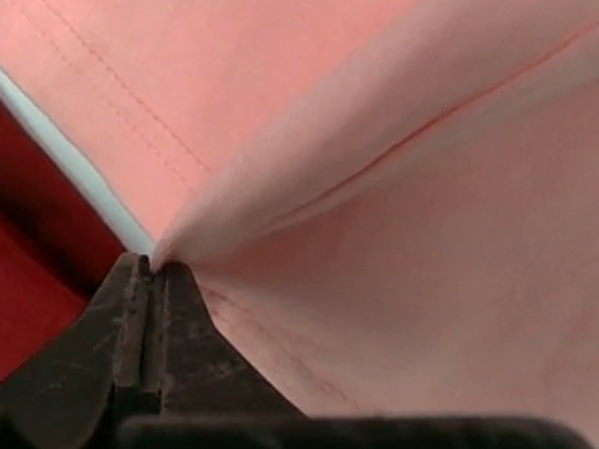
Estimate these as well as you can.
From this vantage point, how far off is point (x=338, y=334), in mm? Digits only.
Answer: 168
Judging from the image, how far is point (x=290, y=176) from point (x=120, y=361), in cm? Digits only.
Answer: 6.8
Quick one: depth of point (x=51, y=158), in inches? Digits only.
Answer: 7.7
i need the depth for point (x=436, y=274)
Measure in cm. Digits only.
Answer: 15.5
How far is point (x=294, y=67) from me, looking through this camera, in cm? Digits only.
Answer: 15.1
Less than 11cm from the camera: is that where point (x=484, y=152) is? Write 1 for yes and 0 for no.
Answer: 0
